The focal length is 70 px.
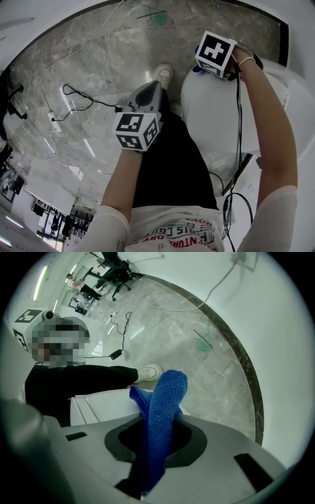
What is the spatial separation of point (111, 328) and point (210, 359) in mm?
1148

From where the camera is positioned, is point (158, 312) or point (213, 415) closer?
point (213, 415)

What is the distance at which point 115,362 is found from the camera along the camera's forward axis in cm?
70.9

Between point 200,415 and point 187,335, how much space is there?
0.49 meters

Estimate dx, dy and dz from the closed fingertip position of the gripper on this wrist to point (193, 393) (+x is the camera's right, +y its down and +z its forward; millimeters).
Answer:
(213, 40, 289)

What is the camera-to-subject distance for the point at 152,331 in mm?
520

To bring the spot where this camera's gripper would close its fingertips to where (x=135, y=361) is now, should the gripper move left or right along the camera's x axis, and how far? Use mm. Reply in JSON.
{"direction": "left", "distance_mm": 167}

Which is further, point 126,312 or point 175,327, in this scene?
point 126,312

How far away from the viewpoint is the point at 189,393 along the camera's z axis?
1.334 feet

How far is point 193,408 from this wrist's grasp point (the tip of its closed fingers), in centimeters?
38.4

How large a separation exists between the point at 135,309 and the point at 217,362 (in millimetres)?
879

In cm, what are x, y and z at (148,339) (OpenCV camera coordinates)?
(-6.7, -28.6, 53.1)

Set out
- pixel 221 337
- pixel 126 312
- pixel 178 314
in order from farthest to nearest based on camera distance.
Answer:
pixel 126 312, pixel 178 314, pixel 221 337

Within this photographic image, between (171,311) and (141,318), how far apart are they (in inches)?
11.15

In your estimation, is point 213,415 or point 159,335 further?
point 159,335

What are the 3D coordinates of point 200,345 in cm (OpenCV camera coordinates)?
(24.9, -18.3, 37.9)

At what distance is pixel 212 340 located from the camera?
34.7 centimetres

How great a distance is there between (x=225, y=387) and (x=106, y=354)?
1.15m

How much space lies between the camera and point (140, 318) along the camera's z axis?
578 millimetres

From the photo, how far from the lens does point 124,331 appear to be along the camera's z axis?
0.67 metres

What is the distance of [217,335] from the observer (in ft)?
1.09

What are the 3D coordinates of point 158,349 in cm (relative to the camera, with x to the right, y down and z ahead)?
(0.7, -18.3, 49.4)

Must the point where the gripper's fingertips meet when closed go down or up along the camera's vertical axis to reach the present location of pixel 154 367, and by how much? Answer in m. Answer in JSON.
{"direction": "up", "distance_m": 0.118}

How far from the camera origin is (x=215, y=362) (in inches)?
13.60

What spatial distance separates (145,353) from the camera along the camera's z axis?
54.1 centimetres

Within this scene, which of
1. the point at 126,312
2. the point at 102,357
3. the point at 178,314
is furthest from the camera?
the point at 102,357

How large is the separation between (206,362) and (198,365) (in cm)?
4.6
